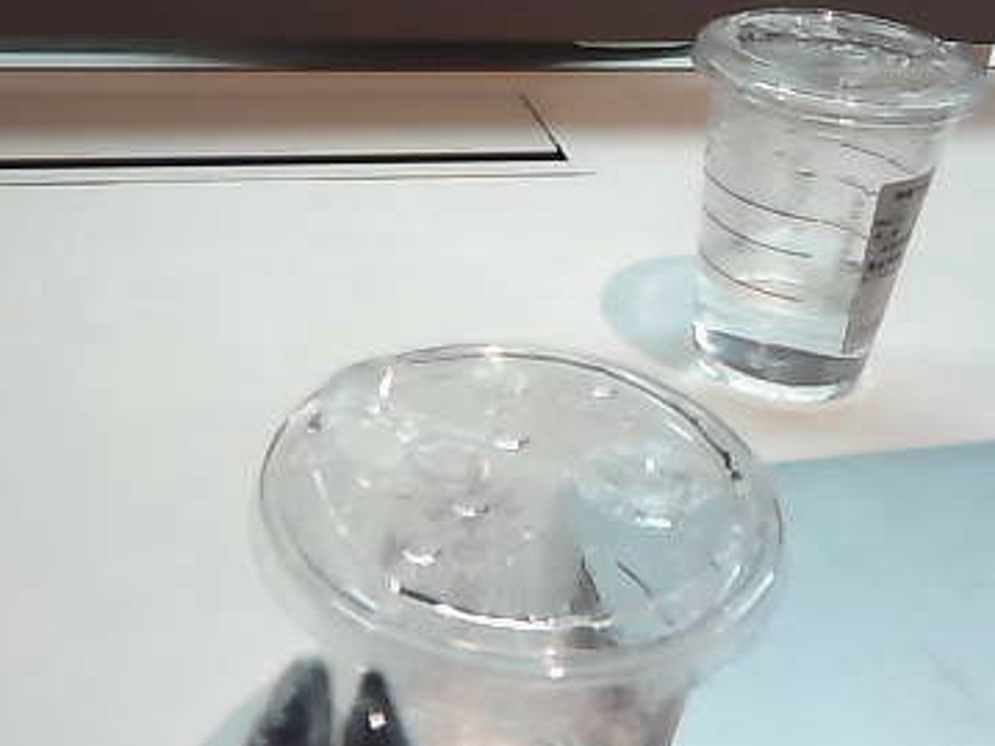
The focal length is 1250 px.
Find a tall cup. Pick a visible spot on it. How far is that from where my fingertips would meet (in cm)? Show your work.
Where the fingertips would meet: at (341, 718), depth ≈ 9.5 cm
Tall cup: at (832, 115), depth ≈ 40.3 cm
Forward = object depth - fingertip depth = 40.3 - 9.5 = 30.8 cm
Right of the fingertips ≈ 12.7 cm
Down from the fingertips ≈ -7.0 cm
Total distance = √(forward² + right² + down²) = √(30.8² + 12.7² + (-7.0)²) = 34.0 cm
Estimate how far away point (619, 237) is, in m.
0.574
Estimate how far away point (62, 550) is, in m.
0.367
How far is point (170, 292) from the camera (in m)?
0.504
